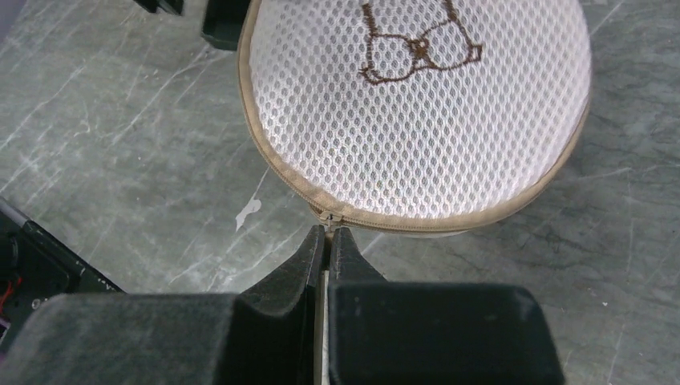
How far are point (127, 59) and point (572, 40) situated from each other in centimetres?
45.0

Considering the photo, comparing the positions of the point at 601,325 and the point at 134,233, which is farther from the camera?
the point at 134,233

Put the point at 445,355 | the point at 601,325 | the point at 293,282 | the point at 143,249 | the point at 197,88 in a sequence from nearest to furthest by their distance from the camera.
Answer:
the point at 445,355, the point at 293,282, the point at 601,325, the point at 143,249, the point at 197,88

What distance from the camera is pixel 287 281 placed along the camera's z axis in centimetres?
8.5

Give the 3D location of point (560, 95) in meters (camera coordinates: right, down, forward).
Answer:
(0.094, -0.042, 0.151)

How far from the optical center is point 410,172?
0.489ft

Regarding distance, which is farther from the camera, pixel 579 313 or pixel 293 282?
pixel 579 313

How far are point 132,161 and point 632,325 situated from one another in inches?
17.51

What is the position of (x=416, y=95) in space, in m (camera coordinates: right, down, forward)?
(0.030, -0.041, 0.150)

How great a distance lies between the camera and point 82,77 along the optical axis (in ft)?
1.392

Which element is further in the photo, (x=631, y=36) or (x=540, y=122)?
(x=631, y=36)

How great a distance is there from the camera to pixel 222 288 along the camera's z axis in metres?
0.298

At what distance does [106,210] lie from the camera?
360 mm

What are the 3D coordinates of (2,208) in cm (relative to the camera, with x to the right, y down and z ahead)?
(-40.2, 2.1, 40.3)

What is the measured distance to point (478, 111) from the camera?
15.1 cm

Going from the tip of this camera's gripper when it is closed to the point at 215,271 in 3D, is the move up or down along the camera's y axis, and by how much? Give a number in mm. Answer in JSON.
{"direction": "down", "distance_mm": 52}

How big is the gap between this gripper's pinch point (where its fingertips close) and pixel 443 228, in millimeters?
47

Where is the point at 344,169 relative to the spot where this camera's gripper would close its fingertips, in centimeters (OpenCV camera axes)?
(0.5, -2.8, 0.1)

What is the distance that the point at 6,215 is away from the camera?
0.398 metres

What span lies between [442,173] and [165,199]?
0.291 meters

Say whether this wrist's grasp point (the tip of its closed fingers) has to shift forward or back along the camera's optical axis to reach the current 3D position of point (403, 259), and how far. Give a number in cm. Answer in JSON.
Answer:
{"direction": "forward", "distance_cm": 11.1}

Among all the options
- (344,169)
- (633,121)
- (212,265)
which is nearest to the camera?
(344,169)

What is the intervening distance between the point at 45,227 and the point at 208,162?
0.216m

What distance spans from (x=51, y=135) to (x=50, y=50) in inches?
5.22

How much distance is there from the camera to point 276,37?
5.95 inches

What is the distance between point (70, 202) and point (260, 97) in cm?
35.5

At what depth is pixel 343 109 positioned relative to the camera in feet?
0.497
